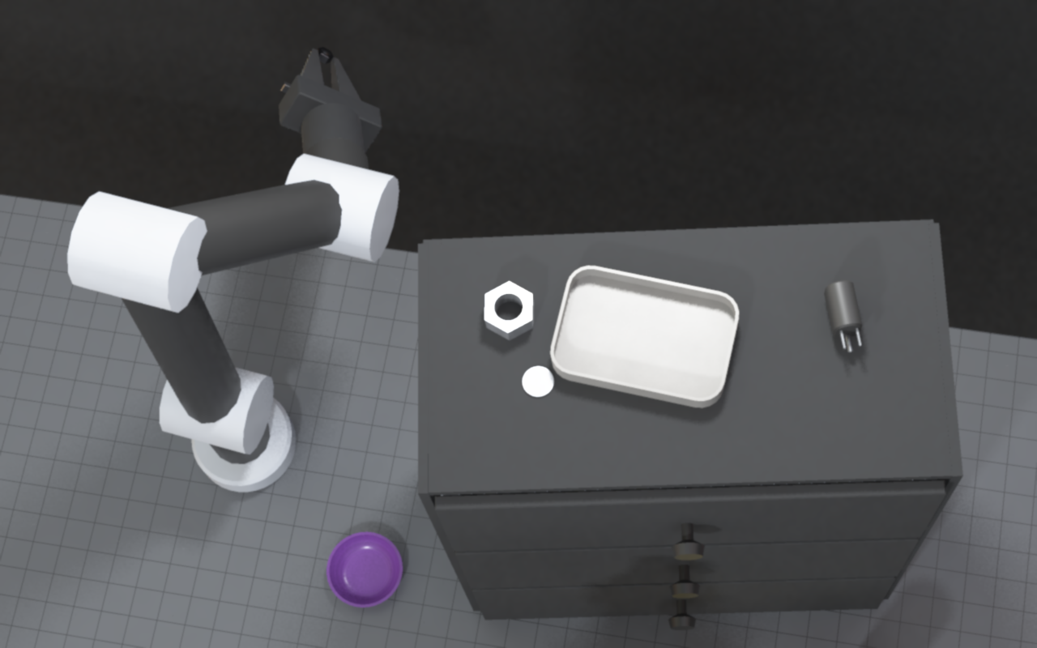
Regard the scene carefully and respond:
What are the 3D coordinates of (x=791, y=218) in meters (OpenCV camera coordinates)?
(0.355, -0.138, 2.484)

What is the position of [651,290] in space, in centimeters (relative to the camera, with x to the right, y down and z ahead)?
(11.0, -2.8, 157.2)

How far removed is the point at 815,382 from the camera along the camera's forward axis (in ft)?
5.05

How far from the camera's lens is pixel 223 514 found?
206.3 centimetres

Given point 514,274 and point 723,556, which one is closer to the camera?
point 514,274

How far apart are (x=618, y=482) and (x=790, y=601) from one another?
1.554ft

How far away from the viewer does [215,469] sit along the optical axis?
2.04m

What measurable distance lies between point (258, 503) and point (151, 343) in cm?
38.2

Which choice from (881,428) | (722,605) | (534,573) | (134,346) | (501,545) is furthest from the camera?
(134,346)

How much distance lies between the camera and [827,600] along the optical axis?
192.6 centimetres

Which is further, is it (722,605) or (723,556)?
(722,605)

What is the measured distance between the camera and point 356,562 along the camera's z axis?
203.2 centimetres

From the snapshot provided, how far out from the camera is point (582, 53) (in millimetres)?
2142

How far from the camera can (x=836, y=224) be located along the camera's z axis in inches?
62.32

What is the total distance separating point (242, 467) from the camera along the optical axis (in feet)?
6.70

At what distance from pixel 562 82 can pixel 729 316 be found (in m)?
0.73

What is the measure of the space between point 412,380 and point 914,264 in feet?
2.30
